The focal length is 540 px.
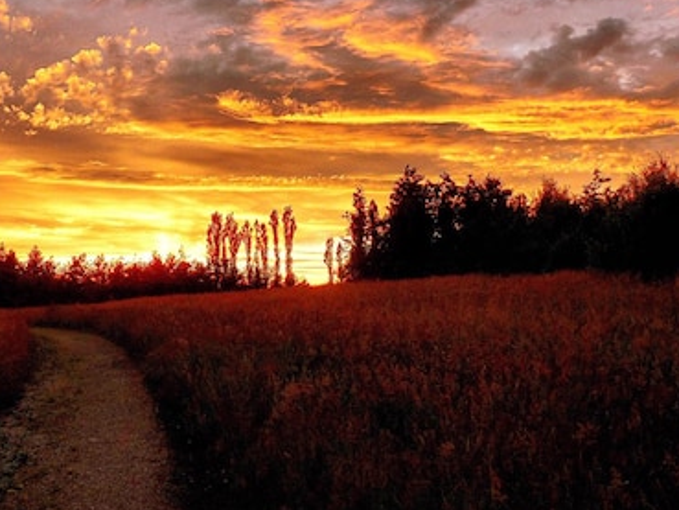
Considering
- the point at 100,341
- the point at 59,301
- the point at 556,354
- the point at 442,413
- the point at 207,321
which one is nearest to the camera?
the point at 442,413

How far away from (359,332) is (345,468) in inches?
259

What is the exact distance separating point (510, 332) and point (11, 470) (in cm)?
864

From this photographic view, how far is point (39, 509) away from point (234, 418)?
2.73 metres

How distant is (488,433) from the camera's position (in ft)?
20.0

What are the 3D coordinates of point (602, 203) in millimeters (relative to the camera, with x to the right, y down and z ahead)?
(21499, -4469, 48869)

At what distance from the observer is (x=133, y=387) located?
12084mm

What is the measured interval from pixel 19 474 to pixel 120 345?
11.5m

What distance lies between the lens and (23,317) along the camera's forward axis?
2661 centimetres

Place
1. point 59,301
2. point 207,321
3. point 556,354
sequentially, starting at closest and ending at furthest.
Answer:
point 556,354, point 207,321, point 59,301

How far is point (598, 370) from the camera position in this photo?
24.3 ft

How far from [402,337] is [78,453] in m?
6.24

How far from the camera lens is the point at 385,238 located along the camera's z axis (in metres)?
57.2

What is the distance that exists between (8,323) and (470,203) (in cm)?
4733

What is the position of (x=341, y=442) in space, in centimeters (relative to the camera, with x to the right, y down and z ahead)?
(-2, 210, 630)

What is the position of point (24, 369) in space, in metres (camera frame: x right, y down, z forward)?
(-8.10, 2.98, 12.93)

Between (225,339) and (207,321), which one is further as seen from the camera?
(207,321)

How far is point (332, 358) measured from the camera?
10.3 meters

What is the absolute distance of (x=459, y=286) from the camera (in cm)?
2310

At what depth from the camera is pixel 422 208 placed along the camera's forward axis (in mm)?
56730

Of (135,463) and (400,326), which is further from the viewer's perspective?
(400,326)

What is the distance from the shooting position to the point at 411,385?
7480 mm
